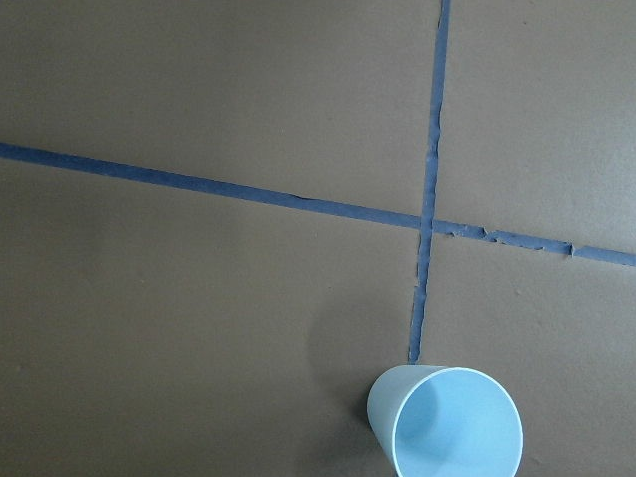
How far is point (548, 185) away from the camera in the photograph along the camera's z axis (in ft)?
1.225

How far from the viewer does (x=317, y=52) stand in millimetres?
349

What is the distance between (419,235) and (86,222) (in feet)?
0.759

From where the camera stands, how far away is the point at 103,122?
12.36 inches

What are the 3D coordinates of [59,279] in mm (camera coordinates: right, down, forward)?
(-165, 26, 297)

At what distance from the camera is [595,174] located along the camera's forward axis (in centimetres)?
38.3

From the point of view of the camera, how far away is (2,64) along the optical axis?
1.003 feet

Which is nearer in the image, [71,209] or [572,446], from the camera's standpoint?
[71,209]

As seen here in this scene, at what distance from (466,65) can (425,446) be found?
28.8 cm

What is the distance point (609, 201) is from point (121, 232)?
0.379m

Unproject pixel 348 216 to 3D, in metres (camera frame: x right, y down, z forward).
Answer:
(0.022, -0.016, 0.339)

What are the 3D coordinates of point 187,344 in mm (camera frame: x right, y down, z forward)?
(-86, 70, 308)

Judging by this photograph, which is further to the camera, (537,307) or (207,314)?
(537,307)

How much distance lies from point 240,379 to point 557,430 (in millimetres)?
242

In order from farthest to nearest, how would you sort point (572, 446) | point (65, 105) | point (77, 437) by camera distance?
1. point (572, 446)
2. point (65, 105)
3. point (77, 437)

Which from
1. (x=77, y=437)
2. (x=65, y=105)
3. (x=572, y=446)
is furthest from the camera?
(x=572, y=446)

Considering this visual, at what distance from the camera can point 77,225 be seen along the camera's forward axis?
0.303 meters

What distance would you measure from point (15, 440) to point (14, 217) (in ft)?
0.454

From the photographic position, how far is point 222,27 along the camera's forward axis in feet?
1.106

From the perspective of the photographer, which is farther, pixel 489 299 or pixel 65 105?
pixel 489 299

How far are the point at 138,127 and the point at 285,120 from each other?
0.101 m

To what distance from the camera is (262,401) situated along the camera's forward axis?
1.025 ft

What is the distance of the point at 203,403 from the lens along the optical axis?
1.001 ft
